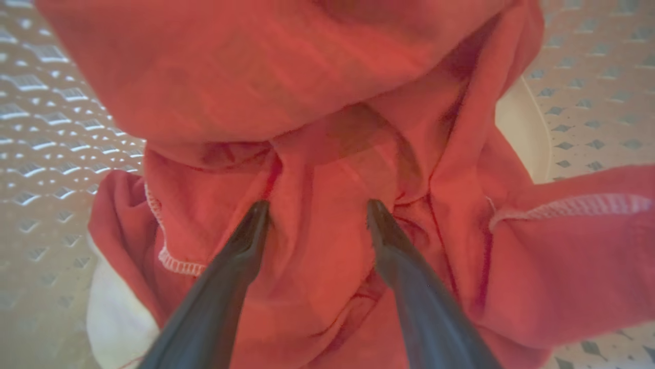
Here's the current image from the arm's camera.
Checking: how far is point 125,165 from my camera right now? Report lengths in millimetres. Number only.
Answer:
132
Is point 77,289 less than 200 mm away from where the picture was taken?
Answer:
yes
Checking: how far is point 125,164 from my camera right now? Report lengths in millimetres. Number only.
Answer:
132
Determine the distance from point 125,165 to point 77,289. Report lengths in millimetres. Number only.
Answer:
66
